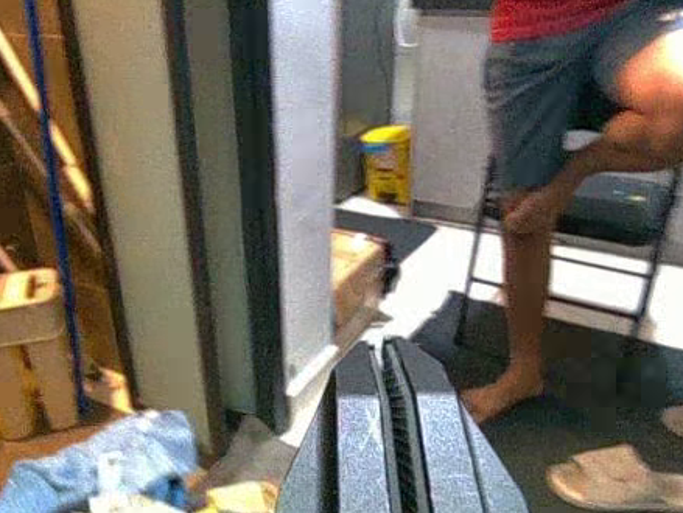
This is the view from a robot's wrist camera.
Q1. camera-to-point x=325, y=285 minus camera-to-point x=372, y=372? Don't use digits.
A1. one hundred eighteen centimetres

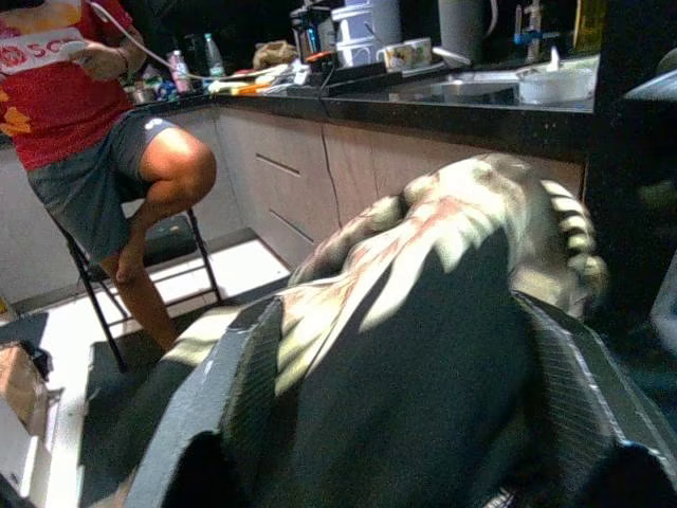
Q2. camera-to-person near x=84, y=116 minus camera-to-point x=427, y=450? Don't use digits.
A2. ninety-six centimetres

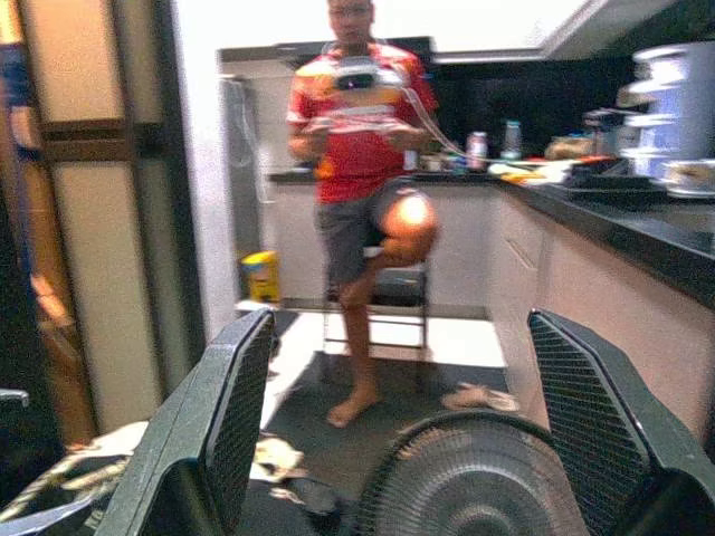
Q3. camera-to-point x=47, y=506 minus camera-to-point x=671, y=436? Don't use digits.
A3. thirty-three centimetres

